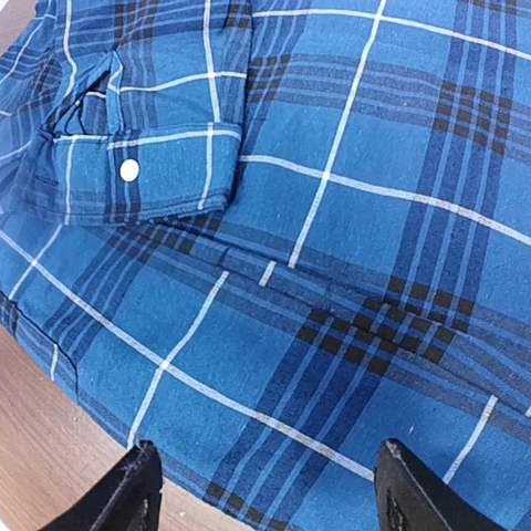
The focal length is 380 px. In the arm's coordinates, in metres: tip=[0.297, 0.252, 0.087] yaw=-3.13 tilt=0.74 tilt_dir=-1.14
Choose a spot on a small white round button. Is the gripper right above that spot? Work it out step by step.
Small white round button: at (129, 166)
Going straight down, the gripper lands at: (311, 431)
Offset right in the picture ≈ -0.099 m
Offset up in the picture ≈ 0.136 m
Picture right, in the arm's axes = (cos(yaw), sin(yaw)) = (cos(-3.13), sin(-3.13)) = (-1.000, -0.012)
Picture up, in the arm's axes = (-sin(yaw), cos(yaw)) = (0.012, -1.000)
Move = offset right * picture right + offset up * picture up = -0.099 * (-1.000, -0.012) + 0.136 * (0.012, -1.000) = (0.101, -0.135) m
New position = tip + move = (0.297, 0.252) + (0.101, -0.135) = (0.398, 0.117) m
Distance to move = sqrt(0.101^2 + (-0.135)^2) = 0.169 m
Lined up (within 0.02 m)? 0.169 >= 0.02, so no
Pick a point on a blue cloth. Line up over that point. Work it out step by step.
Blue cloth: at (351, 254)
Going straight down, the gripper lands at: (311, 431)
Offset right in the picture ≈ 0.017 m
Offset up in the picture ≈ 0.073 m
Picture right, in the arm's axes = (cos(yaw), sin(yaw)) = (cos(-3.13), sin(-3.13)) = (-1.000, -0.012)
Picture up, in the arm's axes = (-sin(yaw), cos(yaw)) = (0.012, -1.000)
Move = offset right * picture right + offset up * picture up = 0.017 * (-1.000, -0.012) + 0.073 * (0.012, -1.000) = (-0.016, -0.073) m
New position = tip + move = (0.297, 0.252) + (-0.016, -0.073) = (0.281, 0.179) m
Distance to move = sqrt((-0.016)^2 + (-0.073)^2) = 0.075 m
Already lined up (within 0.02 m)? 0.075 >= 0.02, so no
